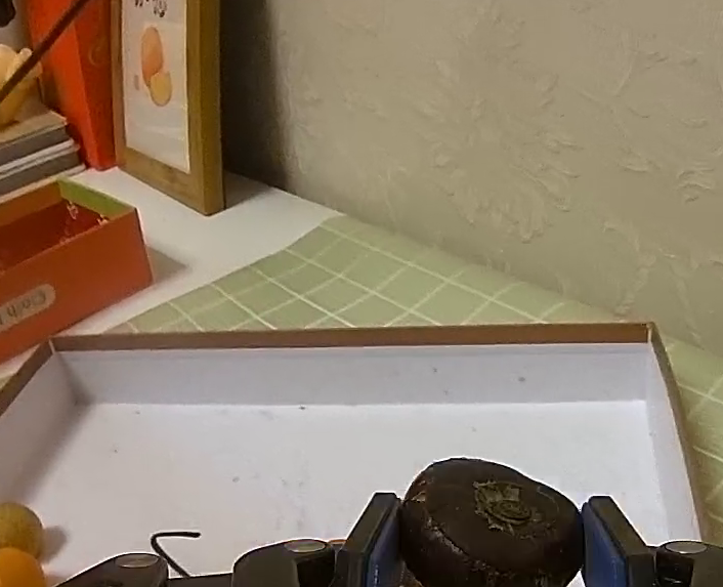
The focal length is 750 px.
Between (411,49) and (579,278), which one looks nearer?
(579,278)

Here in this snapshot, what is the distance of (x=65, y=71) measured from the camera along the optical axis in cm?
86.4

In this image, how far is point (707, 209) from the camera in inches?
15.13

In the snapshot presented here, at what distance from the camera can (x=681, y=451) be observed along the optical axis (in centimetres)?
27.5

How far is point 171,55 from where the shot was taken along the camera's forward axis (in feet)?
2.259

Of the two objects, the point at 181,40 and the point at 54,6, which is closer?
the point at 181,40

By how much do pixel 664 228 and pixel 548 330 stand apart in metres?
0.113

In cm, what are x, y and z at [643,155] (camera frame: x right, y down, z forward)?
(15.6, -7.9, 40.5)

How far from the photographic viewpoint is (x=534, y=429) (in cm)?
35.8

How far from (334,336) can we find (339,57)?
0.300m

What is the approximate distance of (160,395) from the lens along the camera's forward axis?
0.420 meters

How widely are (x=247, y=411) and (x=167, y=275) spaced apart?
0.709 feet

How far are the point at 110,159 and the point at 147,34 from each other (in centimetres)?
19.7

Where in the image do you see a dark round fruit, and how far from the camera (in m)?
(493, 534), 0.123 m

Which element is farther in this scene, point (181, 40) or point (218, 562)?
point (181, 40)

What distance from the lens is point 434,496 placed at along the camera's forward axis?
0.430 ft

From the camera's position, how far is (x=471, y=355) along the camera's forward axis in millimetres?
370

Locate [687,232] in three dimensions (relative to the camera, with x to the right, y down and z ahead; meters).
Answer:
(0.180, -0.036, 0.400)
